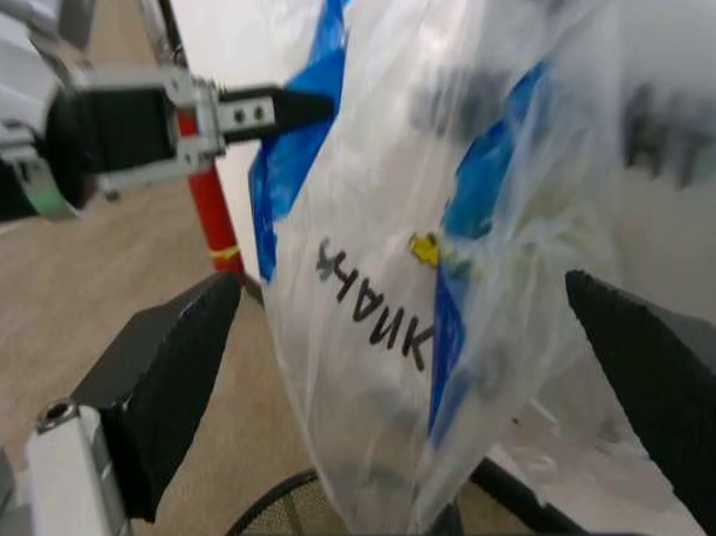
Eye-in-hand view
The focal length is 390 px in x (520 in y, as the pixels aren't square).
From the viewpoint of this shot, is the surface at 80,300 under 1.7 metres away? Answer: Yes.
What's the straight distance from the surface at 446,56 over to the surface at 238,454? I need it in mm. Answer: 627 millimetres.
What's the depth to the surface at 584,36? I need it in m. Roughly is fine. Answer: 0.28 metres.
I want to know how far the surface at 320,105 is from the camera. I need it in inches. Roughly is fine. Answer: 9 inches.
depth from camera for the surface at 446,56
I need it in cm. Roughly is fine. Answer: 33 centimetres.
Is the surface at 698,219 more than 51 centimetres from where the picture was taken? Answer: No.
